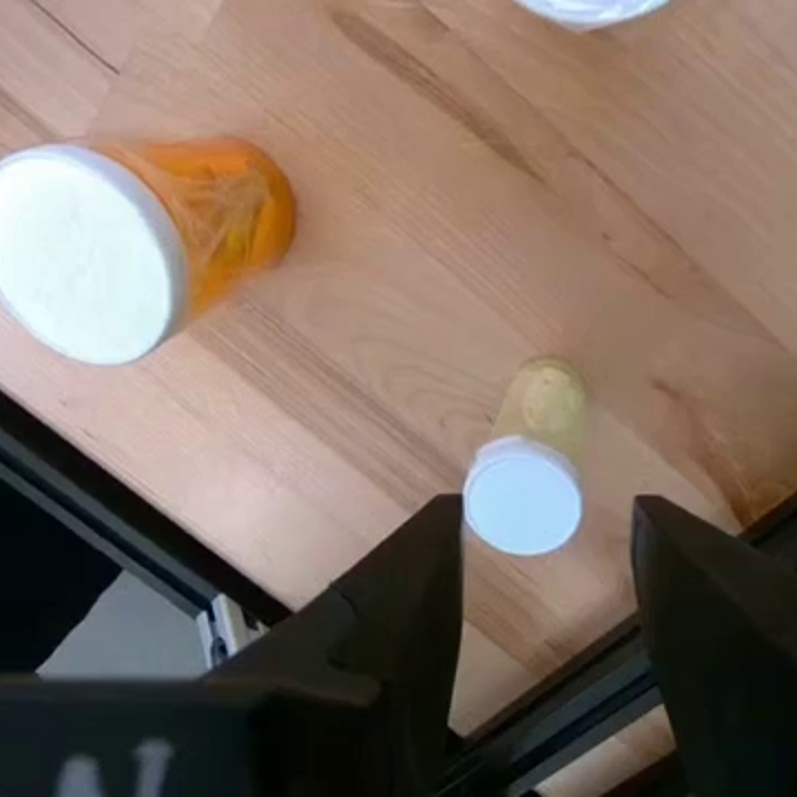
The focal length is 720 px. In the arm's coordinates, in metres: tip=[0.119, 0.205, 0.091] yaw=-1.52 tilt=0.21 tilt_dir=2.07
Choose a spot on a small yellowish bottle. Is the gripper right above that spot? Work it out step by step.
Small yellowish bottle: pixel (525, 479)
Where the gripper would land: (597, 313)
Error right in the image ≈ -0.011 m
Error up in the image ≈ -0.015 m
Image right, in the arm's axes = (cos(yaw), sin(yaw)) = (cos(-1.52), sin(-1.52)) = (0.051, -0.999)
Image up, in the arm's axes = (-sin(yaw), cos(yaw)) = (0.999, 0.051)
Move = error right * image right + error up * image up = -0.011 * (0.051, -0.999) + (-0.015) * (0.999, 0.051) = (-0.016, 0.010) m
Target = tip + move = (0.119, 0.205) + (-0.016, 0.010) = (0.103, 0.215) m
Length of the move = sqrt((-0.016)^2 + 0.010^2) = 0.019 m
Lined up (within 0.02 m)? 0.019 < 0.02, so yes
